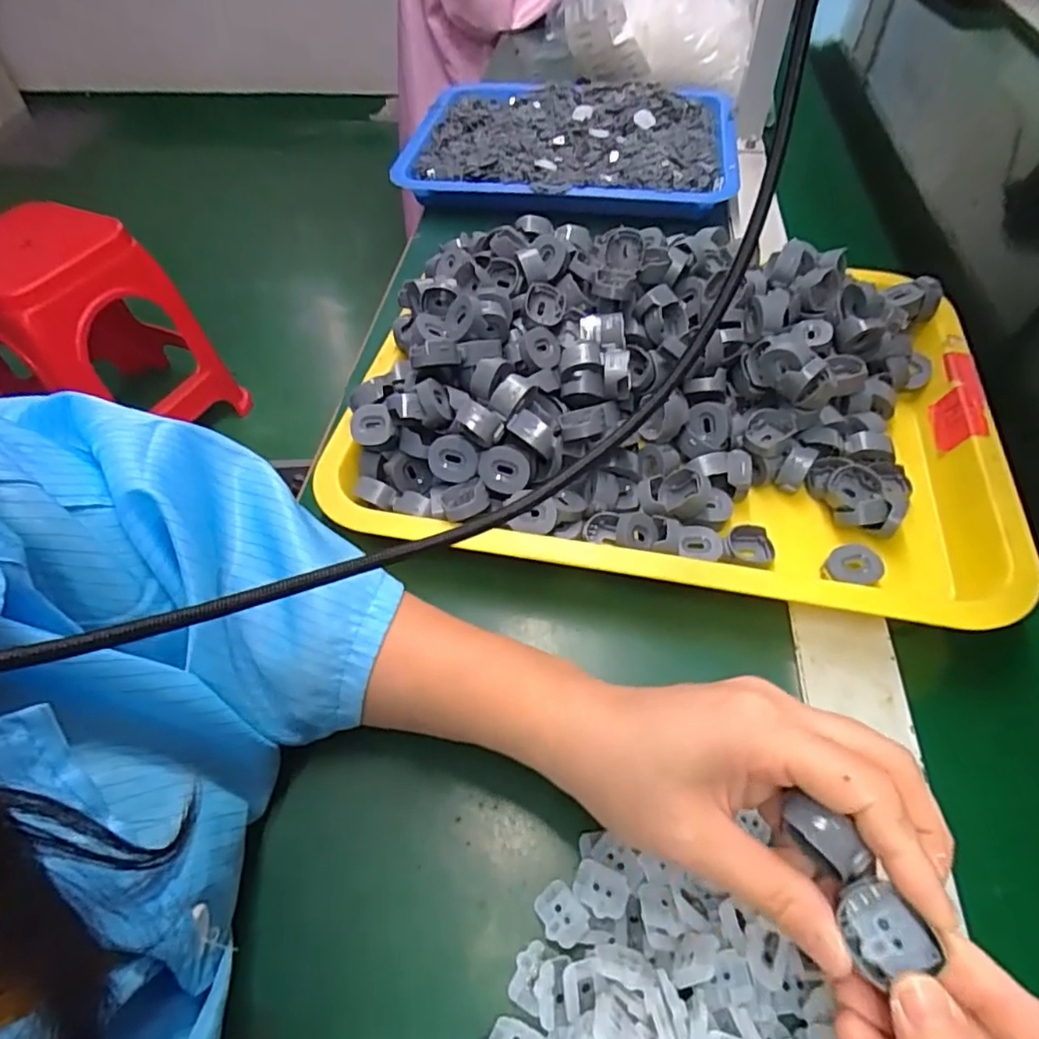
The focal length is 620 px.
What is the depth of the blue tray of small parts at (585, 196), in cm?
63.0
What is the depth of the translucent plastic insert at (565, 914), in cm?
24.7
